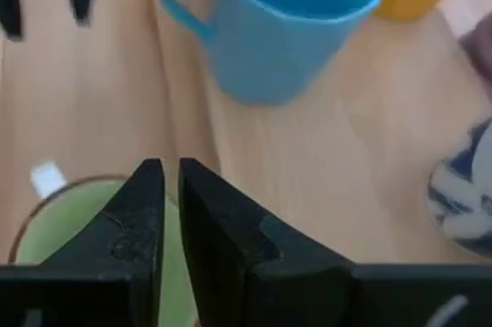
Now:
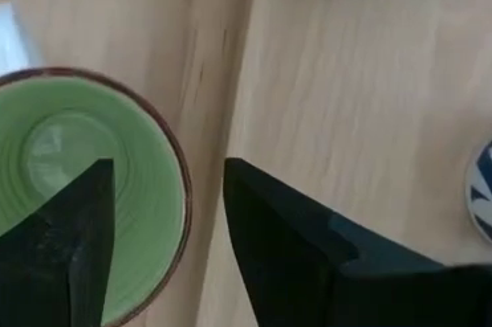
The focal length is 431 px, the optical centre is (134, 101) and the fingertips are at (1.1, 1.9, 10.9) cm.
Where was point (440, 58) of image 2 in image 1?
[361, 134]
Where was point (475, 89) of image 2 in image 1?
[397, 149]
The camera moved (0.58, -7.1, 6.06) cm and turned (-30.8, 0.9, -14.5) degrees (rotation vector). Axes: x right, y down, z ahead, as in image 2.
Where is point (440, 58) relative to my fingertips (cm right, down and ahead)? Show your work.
Same point in image 1: (361, 134)
Lens distortion: small
Corrected for the turn = (361, 134) rotated by (30.8, -0.9, 14.5) degrees = (383, -46)
Disparity in y = -46 - 58 = -104 px
Pixels from centre = -46 - 101 = -147 px
Depth = (focal length · move down - pixels from centre · move ahead) / disparity = (431 · (-7.1) - (-147) · 6.06) / (-104) = (-3060.1 - (-890.82)) / (-104) = -2169.28 / (-104) = 20.9 cm
Right of the camera ≈ 15.1 cm
Down from the camera ≈ -2.1 cm
Offset = (right, down, depth) - fingertips = (15.1, -2.1, 20.9) - (1.1, 1.9, 10.9) = (14.0, -4.0, 10.0) cm
Between the fingers? no
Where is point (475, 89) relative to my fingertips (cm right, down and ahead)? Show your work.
Same point in image 1: (397, 149)
Lens distortion: small
Corrected for the turn = (397, 149) rotated by (30.8, -0.9, 14.5) degrees = (409, -21)
Disparity in y = -21 - 89 = -110 px
Pixels from centre = -21 - 101 = -122 px
Depth = (focal length · move down - pixels from centre · move ahead) / disparity = (431 · (-7.1) - (-122) · 6.06) / (-110) = (-3060.1 - (-739.32)) / (-110) = -2320.78 / (-110) = 21.1 cm
Right of the camera ≈ 16.9 cm
Down from the camera ≈ -0.6 cm
Offset = (right, down, depth) - fingertips = (16.9, -0.6, 21.1) - (1.1, 1.9, 10.9) = (15.8, -2.5, 10.2) cm
Between the fingers? no
